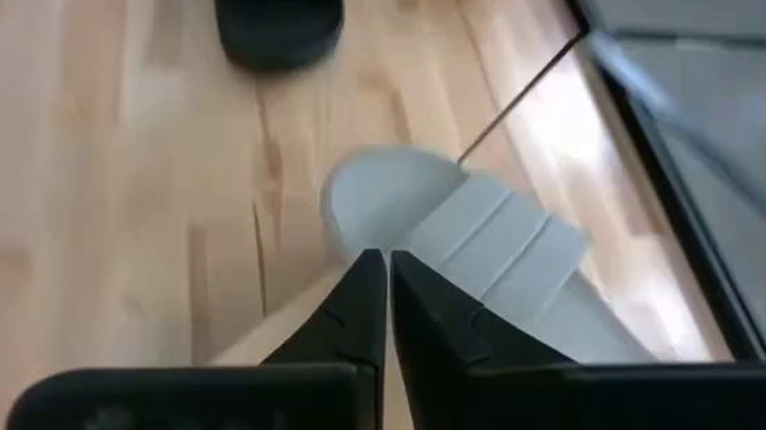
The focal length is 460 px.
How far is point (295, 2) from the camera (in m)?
0.365
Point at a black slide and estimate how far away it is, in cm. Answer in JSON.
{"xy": [276, 6], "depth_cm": 36.2}
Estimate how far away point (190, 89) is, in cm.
34.4
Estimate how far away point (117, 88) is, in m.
0.330
